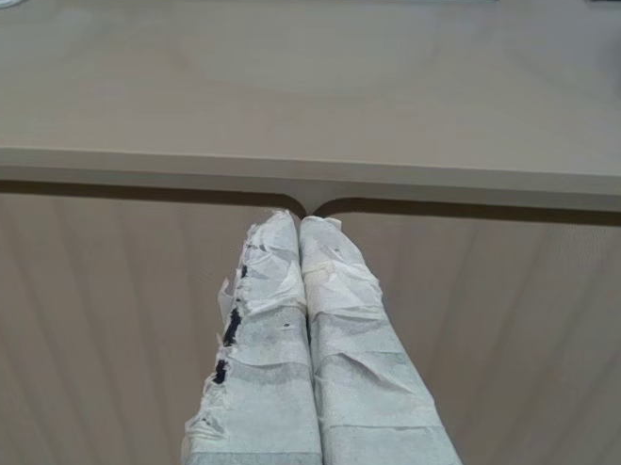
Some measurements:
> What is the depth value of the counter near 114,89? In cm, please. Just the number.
45.8
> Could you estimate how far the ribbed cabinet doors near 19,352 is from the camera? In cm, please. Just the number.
54.0
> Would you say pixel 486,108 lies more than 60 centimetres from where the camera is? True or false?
False
